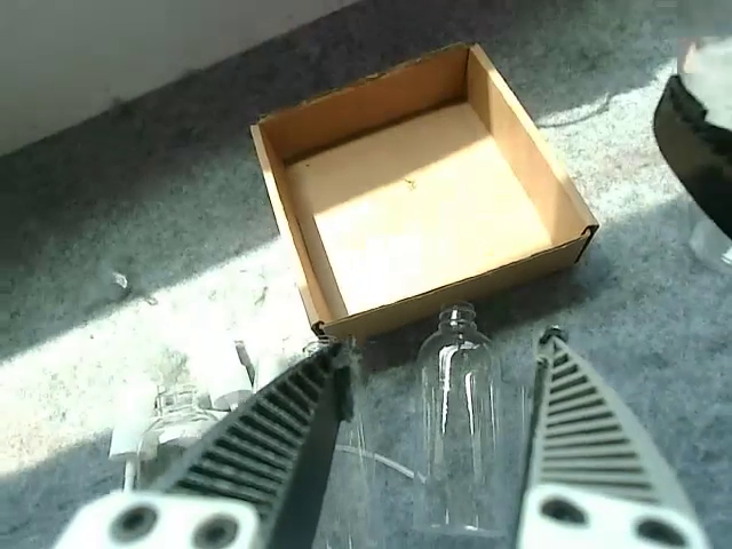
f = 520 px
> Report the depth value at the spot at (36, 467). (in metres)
About 0.294 meters.
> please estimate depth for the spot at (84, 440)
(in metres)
About 0.296 meters.
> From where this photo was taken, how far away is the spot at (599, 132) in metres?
About 0.337 meters.
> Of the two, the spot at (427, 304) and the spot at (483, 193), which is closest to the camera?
The spot at (427, 304).
